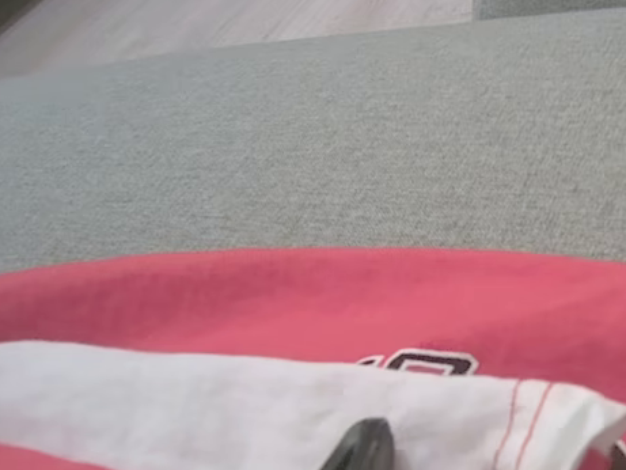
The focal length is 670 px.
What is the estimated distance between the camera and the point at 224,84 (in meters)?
0.35

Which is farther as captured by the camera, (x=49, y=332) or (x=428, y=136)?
(x=428, y=136)

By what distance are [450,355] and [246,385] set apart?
37 millimetres

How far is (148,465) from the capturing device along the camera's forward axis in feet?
0.41

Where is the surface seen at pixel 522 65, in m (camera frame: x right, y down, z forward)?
(0.075, -0.062, 0.250)

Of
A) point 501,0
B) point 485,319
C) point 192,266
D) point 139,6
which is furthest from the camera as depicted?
point 139,6

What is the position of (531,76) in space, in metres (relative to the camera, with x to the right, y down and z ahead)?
(0.075, -0.056, 0.239)

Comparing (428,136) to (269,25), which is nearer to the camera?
(428,136)

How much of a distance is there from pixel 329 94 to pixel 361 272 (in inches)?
5.97

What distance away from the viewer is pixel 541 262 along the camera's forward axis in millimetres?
137

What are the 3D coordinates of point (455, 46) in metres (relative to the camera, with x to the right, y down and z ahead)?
(0.058, -0.076, 0.289)

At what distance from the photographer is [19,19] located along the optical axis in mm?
2209

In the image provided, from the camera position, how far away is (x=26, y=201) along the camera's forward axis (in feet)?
1.07

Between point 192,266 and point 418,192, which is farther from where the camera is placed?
point 418,192

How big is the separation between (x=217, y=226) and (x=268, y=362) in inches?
4.56

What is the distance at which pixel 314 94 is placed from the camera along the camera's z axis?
298 millimetres

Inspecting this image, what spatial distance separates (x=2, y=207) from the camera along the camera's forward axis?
0.33m

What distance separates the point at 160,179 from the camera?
0.943 ft

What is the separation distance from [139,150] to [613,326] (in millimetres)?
248

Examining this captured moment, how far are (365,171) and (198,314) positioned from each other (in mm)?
83

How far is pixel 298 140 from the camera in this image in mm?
266

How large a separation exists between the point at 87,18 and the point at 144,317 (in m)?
1.94

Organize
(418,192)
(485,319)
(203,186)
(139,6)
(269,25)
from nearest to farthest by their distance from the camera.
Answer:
1. (485,319)
2. (418,192)
3. (203,186)
4. (269,25)
5. (139,6)
